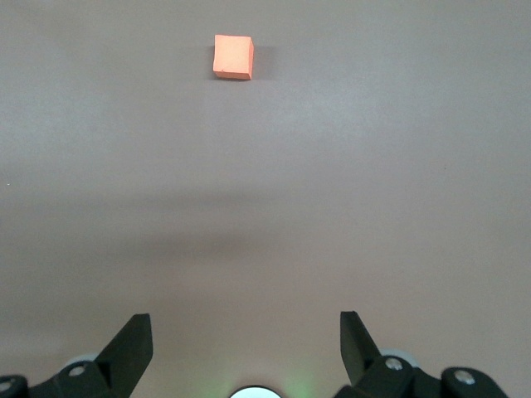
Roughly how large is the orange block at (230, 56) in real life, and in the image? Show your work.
True span ≈ 6.8 cm
Edges: (214, 56), (252, 58)
Span in pixels = √((252 − 214)² + (58 − 56)²) = 38 px
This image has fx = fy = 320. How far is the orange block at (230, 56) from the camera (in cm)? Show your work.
Distance from the camera = focal length × true span ÷ span in pixels = 320 × 6.8 ÷ 38 = 57.3 cm
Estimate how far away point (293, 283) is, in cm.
66.7
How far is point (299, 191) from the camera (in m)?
0.637
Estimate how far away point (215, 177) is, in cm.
63.9
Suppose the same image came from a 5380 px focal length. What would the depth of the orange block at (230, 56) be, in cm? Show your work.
Distance from the camera = focal length × true span ÷ span in pixels = 5380 × 6.8 ÷ 38 = 962.7 cm
